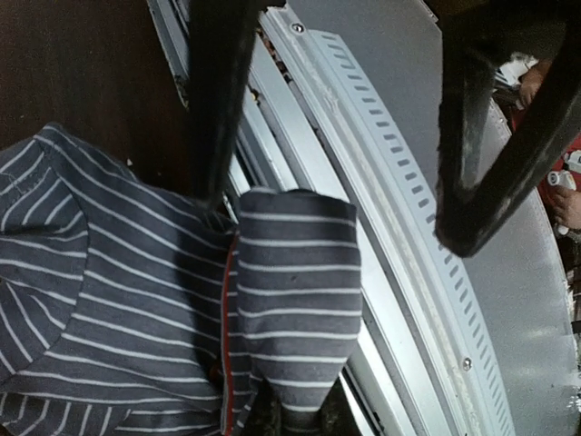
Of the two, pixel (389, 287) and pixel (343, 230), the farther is pixel (389, 287).
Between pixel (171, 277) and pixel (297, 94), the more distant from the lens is pixel (297, 94).
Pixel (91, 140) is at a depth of 10.7 centimeters.
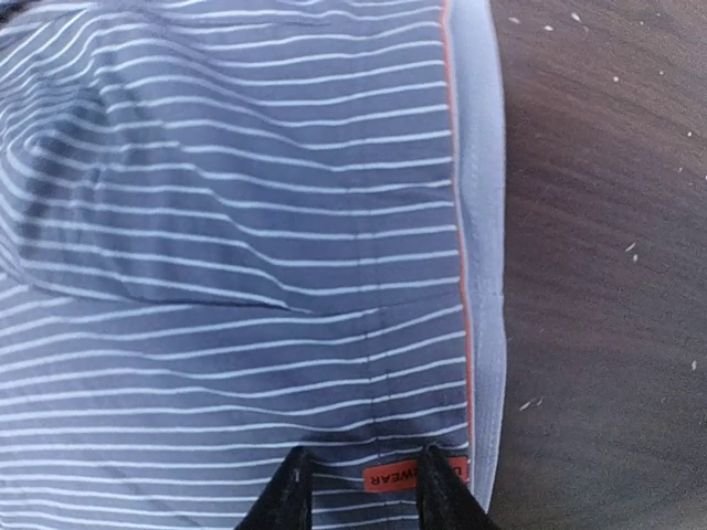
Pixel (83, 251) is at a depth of 9.5 centimeters.
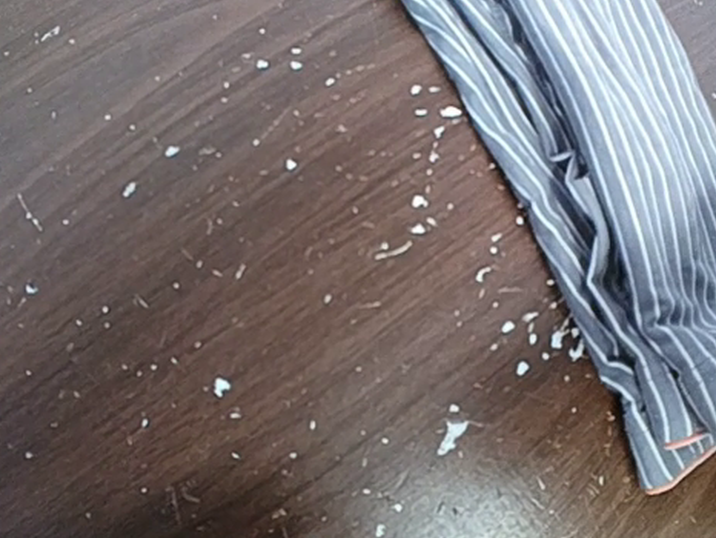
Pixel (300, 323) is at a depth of 14.6 centimeters.
